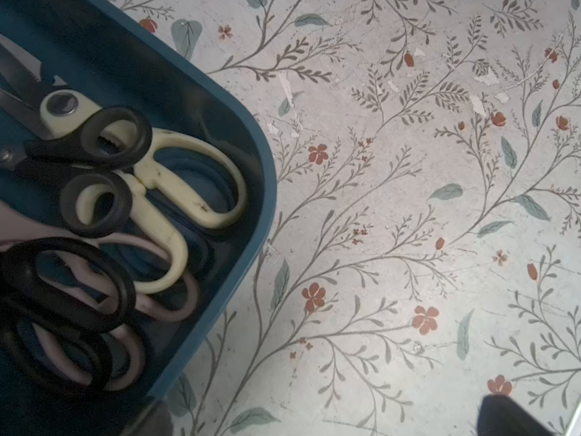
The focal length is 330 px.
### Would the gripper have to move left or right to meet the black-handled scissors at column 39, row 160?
left

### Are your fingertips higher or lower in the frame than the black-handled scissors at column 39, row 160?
lower

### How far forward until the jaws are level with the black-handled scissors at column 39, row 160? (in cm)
10.1 centimeters

